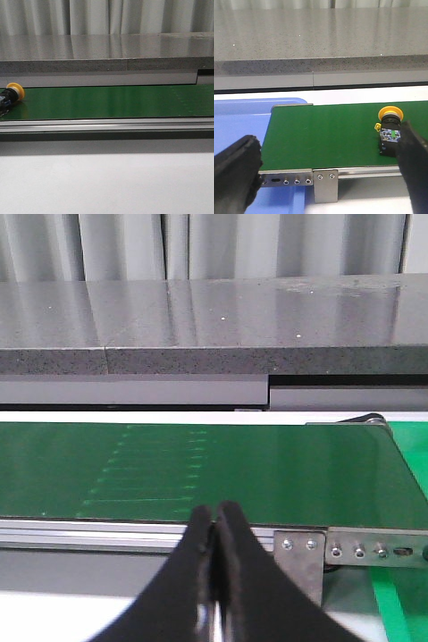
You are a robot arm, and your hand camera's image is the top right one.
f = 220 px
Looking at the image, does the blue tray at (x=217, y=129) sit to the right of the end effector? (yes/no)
No
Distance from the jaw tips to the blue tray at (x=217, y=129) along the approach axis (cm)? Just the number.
30.3
